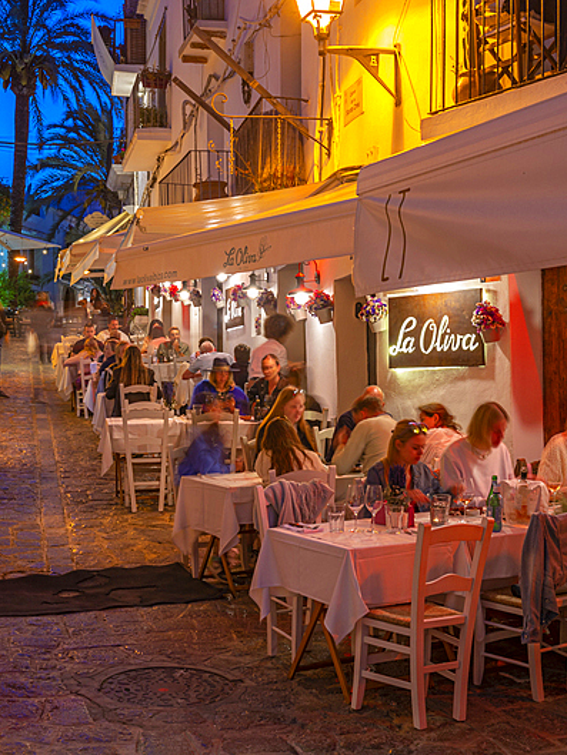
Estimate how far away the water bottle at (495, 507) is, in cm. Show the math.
Edges: (492, 474), (495, 532)
Physical size ≈ 36.0 cm
Size in the image = √((495 − 492)² + (532 − 474)²) = 58 px
Focal length ≈ 1030 px
Depth = focal length × physical size / size in the image = 1030 × 36.0 / 58 = 639.3 cm
